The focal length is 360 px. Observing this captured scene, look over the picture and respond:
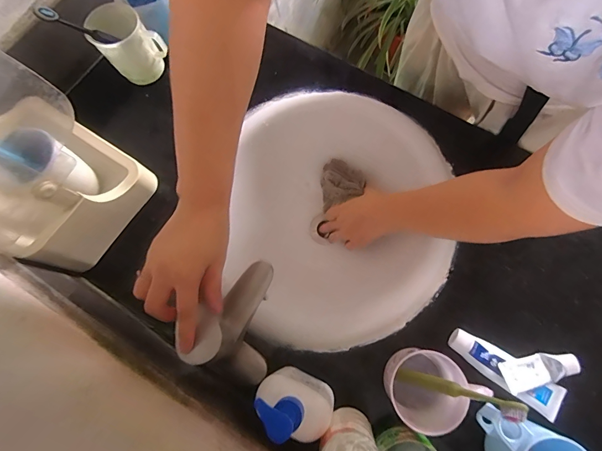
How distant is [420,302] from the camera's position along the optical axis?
49.7 centimetres

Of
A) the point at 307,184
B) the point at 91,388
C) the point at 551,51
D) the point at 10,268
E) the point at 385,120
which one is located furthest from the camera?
the point at 307,184

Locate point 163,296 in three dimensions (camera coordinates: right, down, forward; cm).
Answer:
(-13.9, 7.3, 38.3)

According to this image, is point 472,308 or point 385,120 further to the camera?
point 385,120

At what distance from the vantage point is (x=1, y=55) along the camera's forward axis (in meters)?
0.576

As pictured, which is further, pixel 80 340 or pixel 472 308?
pixel 472 308

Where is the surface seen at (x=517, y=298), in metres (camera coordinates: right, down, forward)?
(0.314, 0.106, 0.488)

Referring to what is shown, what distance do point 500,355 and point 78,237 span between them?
0.598 metres

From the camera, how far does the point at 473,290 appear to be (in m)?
0.504

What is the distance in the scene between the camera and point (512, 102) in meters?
0.446

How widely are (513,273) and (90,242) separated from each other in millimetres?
622

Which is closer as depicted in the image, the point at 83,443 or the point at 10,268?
the point at 83,443

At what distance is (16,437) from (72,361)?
0.404ft

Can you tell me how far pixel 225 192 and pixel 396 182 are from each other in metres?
0.333

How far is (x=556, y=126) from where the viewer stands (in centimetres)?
47.9

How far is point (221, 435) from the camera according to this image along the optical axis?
369mm

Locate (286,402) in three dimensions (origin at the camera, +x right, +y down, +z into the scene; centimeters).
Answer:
(-1.2, 17.6, 36.1)

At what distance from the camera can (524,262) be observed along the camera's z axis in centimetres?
50.2

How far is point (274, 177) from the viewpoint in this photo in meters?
0.661

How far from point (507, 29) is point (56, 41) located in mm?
670

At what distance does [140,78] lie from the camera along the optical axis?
2.131ft

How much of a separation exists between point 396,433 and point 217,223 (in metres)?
0.334

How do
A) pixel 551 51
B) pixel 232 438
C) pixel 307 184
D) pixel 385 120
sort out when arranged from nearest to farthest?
pixel 551 51 → pixel 232 438 → pixel 385 120 → pixel 307 184
